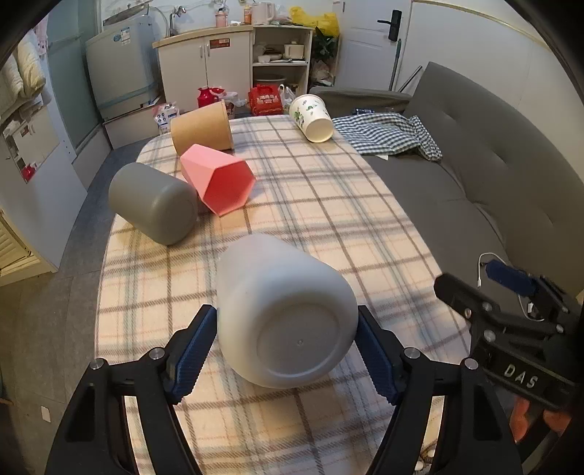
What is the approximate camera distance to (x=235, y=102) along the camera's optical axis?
137.5 centimetres

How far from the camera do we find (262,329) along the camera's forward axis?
0.087m

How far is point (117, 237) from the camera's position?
0.746 feet

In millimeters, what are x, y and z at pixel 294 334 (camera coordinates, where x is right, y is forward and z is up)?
(5, 91, -36)

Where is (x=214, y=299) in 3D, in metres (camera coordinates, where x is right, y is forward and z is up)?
(-0.063, 0.196, -0.045)

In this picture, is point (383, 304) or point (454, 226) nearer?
point (383, 304)

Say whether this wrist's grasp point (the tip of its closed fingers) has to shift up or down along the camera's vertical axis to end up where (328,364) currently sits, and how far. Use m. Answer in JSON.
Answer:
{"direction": "down", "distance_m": 0.021}

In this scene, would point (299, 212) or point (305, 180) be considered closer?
point (299, 212)

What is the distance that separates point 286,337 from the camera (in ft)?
0.298

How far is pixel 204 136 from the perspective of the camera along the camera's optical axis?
28.1cm

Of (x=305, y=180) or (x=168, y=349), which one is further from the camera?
(x=305, y=180)

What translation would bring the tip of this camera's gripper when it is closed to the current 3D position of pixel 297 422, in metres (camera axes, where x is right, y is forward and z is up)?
(0.011, 0.008, -0.100)

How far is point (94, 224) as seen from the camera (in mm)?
890

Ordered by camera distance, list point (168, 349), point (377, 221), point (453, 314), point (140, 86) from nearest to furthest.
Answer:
point (168, 349), point (453, 314), point (377, 221), point (140, 86)

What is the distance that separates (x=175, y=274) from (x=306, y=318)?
0.546 feet

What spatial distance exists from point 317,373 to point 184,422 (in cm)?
13.0

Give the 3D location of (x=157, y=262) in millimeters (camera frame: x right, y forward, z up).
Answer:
(-135, 214, -13)

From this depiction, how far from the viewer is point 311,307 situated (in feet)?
0.298

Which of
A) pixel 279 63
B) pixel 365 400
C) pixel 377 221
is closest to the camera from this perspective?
pixel 365 400

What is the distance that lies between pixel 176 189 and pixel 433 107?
1.122 m

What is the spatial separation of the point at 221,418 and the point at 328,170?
329mm

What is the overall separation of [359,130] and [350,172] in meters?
0.657

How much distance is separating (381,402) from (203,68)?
1.951 metres

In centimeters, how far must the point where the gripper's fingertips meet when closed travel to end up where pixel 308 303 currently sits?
4.4

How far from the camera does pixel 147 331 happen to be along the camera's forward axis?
0.560 ft

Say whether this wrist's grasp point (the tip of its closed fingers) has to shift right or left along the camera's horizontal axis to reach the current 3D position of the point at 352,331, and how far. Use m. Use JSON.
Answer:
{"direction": "right", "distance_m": 0.033}

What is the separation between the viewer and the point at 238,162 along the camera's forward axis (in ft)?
0.719
